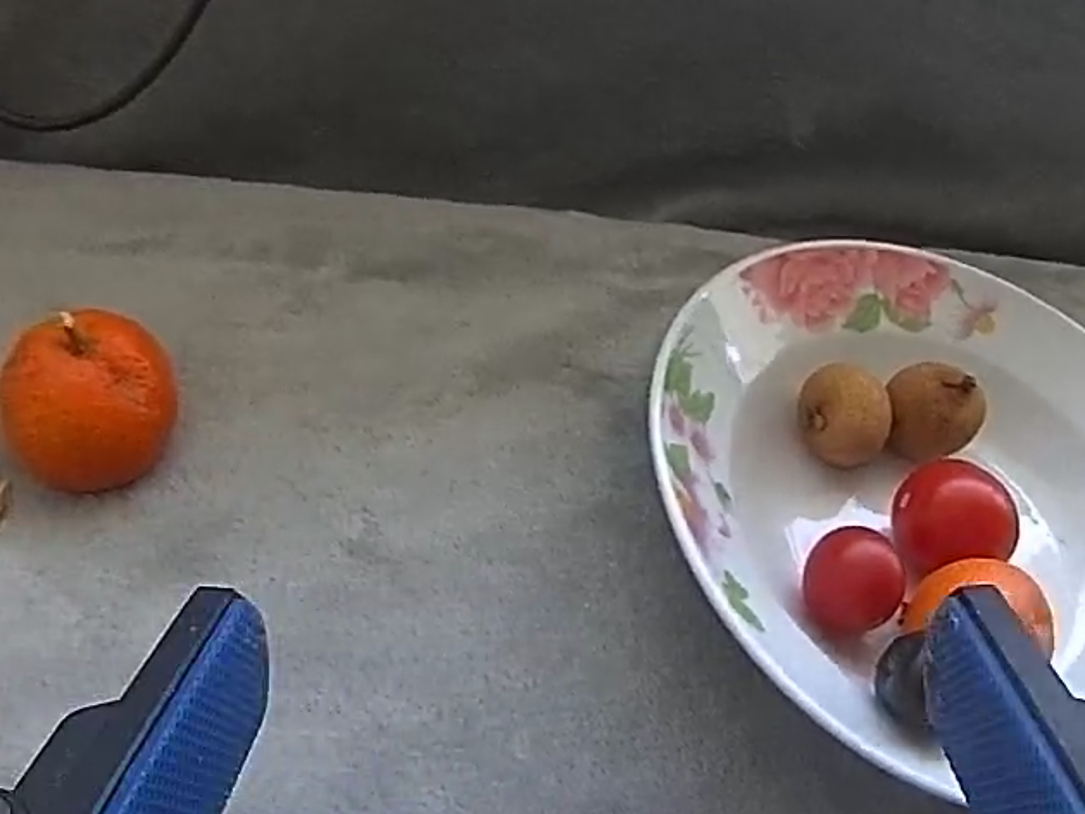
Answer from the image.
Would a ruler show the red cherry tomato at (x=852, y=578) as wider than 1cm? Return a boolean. True
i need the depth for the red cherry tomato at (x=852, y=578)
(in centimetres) Approx. 22.9cm.
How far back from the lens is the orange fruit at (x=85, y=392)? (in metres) Approx. 0.205m.
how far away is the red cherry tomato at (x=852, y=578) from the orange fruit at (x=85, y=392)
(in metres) Approx. 0.172m.
